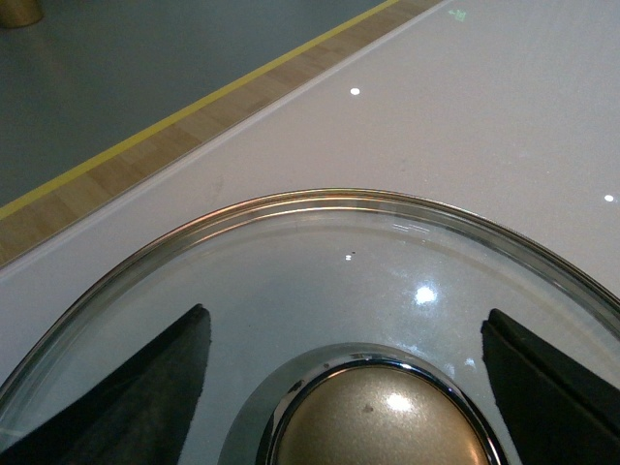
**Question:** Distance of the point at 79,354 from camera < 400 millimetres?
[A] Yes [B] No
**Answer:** [A] Yes

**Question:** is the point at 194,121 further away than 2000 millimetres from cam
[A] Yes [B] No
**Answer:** [B] No

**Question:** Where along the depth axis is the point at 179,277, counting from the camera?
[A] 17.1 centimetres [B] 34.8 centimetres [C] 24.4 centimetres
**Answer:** [A] 17.1 centimetres

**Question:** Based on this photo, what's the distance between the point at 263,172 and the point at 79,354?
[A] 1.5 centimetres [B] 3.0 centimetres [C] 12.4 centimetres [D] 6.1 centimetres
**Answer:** [C] 12.4 centimetres

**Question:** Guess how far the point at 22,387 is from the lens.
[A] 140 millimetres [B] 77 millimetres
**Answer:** [A] 140 millimetres

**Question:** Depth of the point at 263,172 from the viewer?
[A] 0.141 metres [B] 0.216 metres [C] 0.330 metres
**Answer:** [B] 0.216 metres

